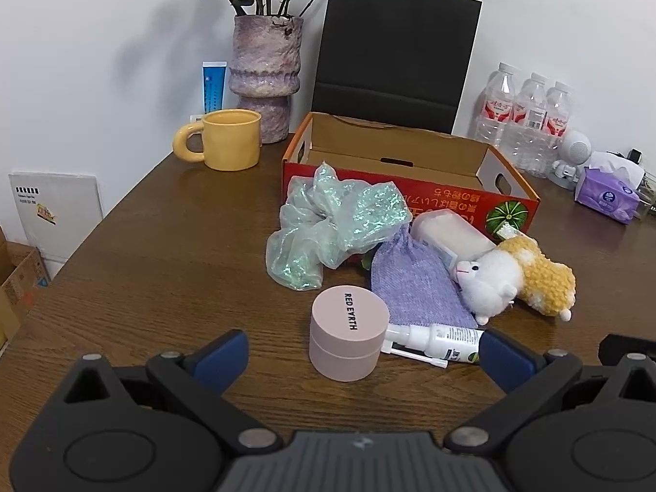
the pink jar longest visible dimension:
7 cm
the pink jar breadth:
5 cm
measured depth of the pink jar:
24 cm
